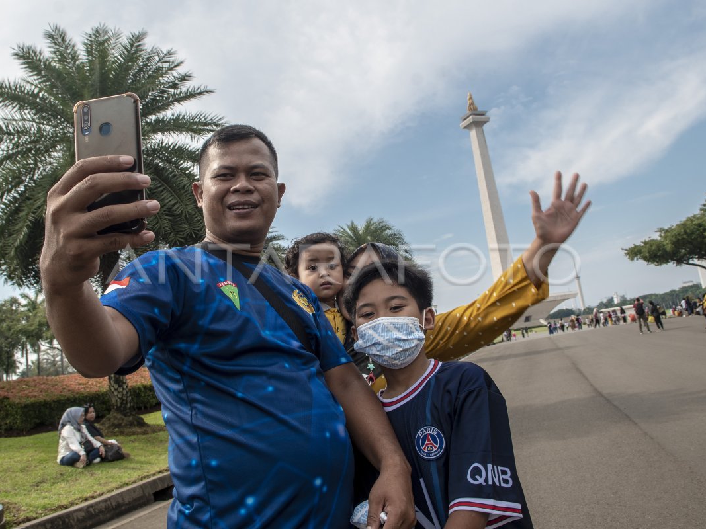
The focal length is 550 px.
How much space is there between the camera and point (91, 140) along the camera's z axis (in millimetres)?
1189

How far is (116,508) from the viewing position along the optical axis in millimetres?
6844

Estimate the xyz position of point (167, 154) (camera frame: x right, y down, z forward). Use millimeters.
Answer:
(-4110, -2442, 12222)

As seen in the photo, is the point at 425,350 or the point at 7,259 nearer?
the point at 425,350

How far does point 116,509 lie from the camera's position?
6.84 m

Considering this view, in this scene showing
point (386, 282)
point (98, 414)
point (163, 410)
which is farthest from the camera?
point (98, 414)

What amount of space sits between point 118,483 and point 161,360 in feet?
23.7

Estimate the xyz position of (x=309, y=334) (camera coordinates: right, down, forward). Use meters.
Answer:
(-0.14, 0.23, 1.80)

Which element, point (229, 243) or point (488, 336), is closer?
point (229, 243)

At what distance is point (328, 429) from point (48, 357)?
73.6 m

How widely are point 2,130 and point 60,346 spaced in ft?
41.4

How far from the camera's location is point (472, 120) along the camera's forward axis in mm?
43526

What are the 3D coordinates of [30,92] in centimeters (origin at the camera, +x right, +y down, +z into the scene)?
(-671, -357, 1142)

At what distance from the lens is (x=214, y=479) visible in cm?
139

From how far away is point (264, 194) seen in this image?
1.89 meters

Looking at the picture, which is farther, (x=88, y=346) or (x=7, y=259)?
(x=7, y=259)

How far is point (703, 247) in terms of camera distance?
38835 mm

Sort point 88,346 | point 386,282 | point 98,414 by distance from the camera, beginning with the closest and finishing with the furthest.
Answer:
1. point 88,346
2. point 386,282
3. point 98,414

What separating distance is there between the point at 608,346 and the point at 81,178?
23371mm

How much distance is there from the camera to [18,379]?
15722mm

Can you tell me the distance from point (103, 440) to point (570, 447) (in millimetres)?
7754

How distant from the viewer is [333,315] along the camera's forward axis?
3.13m

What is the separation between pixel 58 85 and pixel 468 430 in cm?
1223
